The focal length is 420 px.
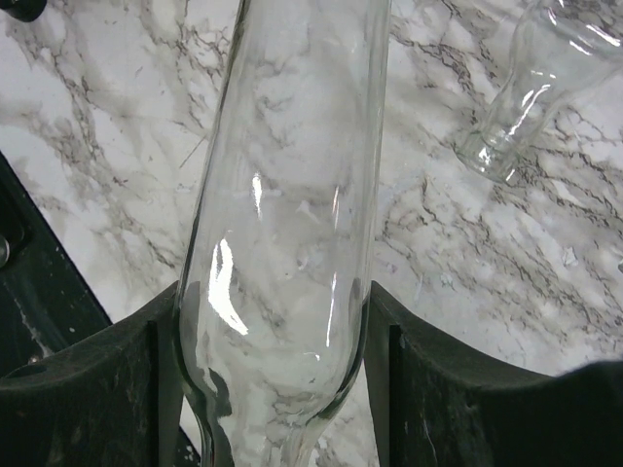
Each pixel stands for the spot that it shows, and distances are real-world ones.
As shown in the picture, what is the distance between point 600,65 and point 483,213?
0.103 m

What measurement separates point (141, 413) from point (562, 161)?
0.837ft

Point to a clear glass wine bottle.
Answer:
(288, 175)

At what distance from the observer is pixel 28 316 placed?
34.2cm

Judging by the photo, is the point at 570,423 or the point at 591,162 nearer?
the point at 570,423

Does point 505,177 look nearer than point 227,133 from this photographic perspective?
No

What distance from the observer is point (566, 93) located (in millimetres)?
243

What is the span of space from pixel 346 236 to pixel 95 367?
6.9 cm

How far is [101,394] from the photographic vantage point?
7.0 centimetres

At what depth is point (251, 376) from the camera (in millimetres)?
108

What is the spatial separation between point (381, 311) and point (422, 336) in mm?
18

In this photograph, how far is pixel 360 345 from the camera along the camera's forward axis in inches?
4.71

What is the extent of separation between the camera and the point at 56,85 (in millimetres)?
346

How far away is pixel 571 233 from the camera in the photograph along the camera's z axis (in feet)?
0.808

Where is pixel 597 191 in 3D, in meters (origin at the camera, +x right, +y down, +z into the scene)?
(0.161, -0.024, 0.244)

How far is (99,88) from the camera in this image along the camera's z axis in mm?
334

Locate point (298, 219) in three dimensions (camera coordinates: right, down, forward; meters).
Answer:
(-0.004, -0.004, 0.116)

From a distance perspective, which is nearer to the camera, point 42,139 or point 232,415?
point 232,415
